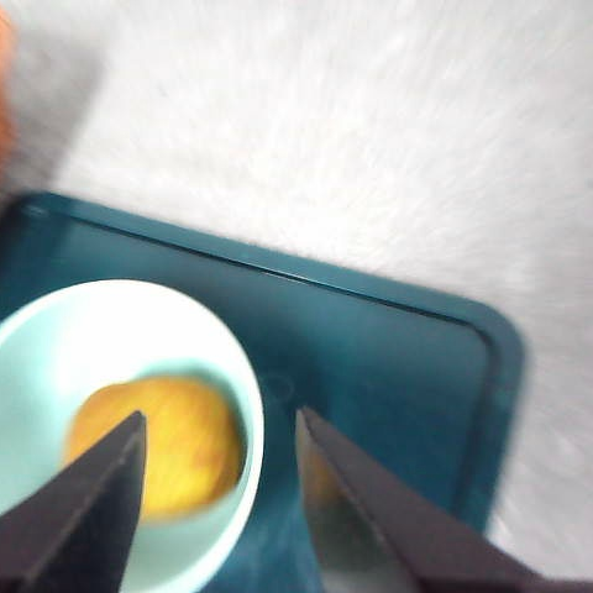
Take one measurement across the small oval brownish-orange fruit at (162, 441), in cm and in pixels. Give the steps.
True size ≈ 6.6 cm
Edges: (97, 390), (228, 492)
Apparent size = √((228 − 97)² + (492 − 390)²) = 166 px
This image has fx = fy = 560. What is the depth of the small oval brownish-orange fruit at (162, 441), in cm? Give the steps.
Distance from the camera = focal length × true size / apparent size = 560 × 6.6 / 166 = 22.3 cm
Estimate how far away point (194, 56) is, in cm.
31.8
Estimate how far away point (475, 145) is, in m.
0.27
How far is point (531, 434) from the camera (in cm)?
22.5
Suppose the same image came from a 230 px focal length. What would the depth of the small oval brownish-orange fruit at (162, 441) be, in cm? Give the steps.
Distance from the camera = focal length × true size / apparent size = 230 × 6.6 / 166 = 9.1 cm
